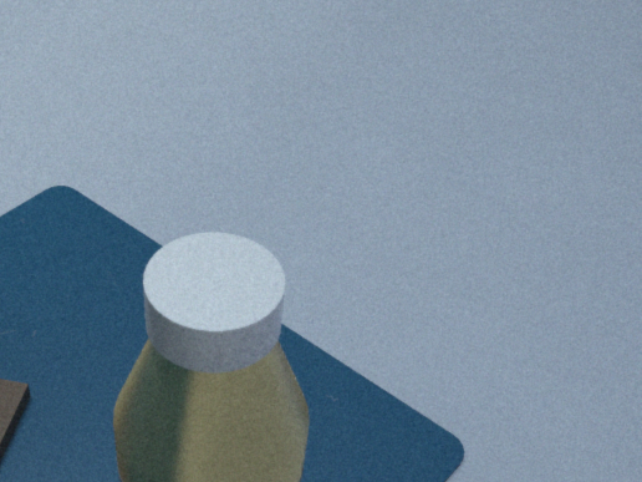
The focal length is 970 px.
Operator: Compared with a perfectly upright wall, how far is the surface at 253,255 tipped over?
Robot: 90°
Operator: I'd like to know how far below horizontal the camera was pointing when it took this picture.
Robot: 41°
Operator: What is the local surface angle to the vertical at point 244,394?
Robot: 20°
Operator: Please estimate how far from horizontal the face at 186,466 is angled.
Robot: 70°
